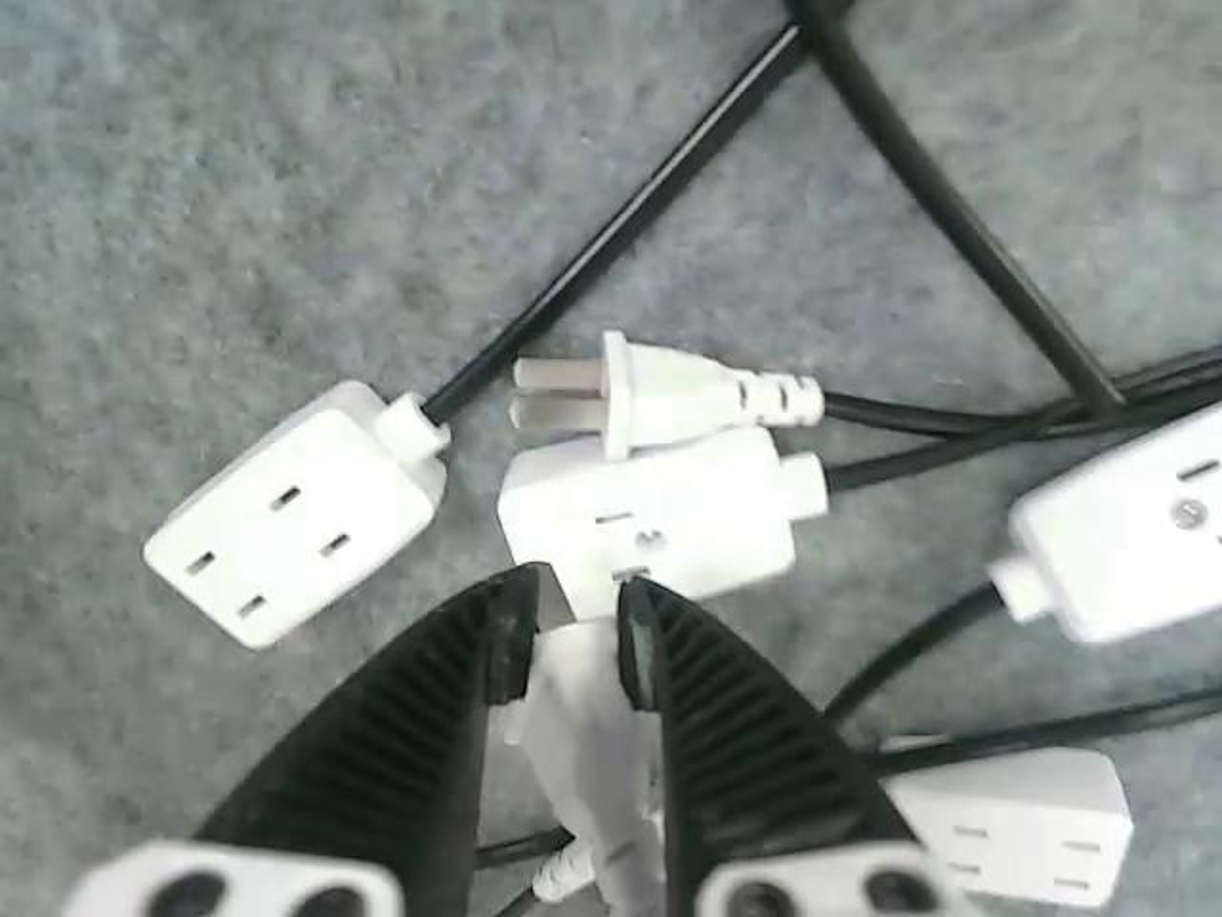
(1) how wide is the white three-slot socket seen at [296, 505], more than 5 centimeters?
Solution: No
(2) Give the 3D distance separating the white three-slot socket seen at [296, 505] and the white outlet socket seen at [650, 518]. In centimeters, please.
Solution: 6.1 centimeters
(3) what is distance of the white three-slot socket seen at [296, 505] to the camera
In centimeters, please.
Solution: 14.9 centimeters
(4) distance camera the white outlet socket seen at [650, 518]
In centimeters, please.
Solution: 15.1 centimeters
